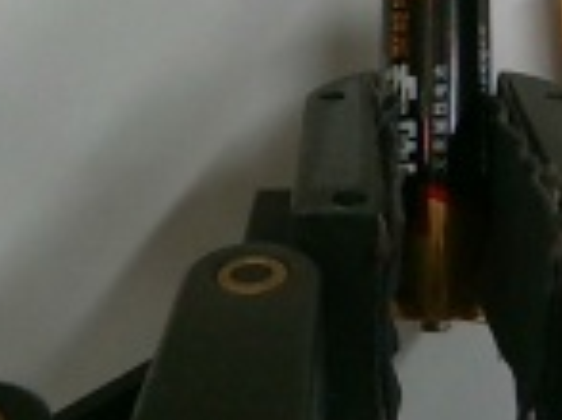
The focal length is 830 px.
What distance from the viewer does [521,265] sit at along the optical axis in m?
0.080

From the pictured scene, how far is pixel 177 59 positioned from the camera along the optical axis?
13.2 centimetres

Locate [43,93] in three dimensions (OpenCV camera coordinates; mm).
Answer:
(-37, -19, 133)

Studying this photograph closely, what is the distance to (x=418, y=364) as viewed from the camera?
12.2cm

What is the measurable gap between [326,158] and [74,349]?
0.205 ft

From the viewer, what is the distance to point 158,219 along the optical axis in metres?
0.129

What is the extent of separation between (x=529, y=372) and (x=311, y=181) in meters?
0.027

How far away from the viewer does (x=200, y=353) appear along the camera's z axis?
6.3 cm

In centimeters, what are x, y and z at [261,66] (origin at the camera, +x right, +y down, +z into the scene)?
(-0.3, -2.3, 13.1)

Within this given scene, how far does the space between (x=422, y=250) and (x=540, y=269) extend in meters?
0.019

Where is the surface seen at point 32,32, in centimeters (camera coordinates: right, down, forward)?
(-4.0, -2.9, 13.5)

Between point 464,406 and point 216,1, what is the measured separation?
7.3cm

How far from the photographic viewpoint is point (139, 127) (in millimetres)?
131

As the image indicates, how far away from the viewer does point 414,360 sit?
12.2 centimetres

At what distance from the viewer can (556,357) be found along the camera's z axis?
0.073 metres

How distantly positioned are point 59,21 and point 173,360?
0.088 meters

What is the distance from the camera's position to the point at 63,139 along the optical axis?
0.132m
